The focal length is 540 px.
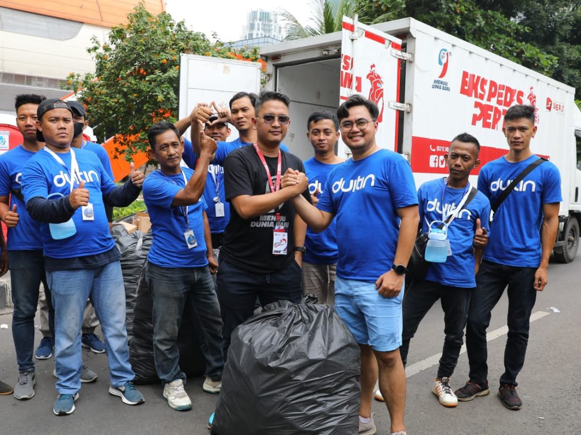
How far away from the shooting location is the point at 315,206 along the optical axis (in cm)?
314

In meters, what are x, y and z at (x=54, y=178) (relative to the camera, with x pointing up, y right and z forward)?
(0.24, -1.44, 3.25)

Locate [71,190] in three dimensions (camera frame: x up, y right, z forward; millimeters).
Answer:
(170, -1359, 3303)

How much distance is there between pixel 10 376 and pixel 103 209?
5.08 ft

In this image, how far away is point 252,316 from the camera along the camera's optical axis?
2945 mm

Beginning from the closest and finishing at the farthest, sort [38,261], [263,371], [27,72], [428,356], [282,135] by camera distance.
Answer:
1. [263,371]
2. [282,135]
3. [38,261]
4. [428,356]
5. [27,72]

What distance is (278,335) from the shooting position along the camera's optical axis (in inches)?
102

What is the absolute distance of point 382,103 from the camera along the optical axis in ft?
17.8

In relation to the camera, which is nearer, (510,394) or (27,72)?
(510,394)

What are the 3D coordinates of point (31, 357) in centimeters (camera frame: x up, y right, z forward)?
(-95, -176, 362)

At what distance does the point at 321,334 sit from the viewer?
2622mm

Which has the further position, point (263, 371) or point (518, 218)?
point (518, 218)

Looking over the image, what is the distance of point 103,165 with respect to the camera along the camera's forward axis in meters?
4.20

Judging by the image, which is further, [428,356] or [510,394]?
[428,356]

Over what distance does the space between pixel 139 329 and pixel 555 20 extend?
15.3 meters

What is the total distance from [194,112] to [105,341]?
5.23 feet

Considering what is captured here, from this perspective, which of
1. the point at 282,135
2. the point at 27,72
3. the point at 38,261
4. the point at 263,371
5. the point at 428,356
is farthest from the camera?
the point at 27,72

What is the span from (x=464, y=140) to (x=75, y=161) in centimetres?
253

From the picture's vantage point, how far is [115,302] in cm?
350

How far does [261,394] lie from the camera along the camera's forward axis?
2497 mm

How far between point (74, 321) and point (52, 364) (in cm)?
108

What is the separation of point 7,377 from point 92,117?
319 inches

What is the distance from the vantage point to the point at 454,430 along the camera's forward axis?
328 cm
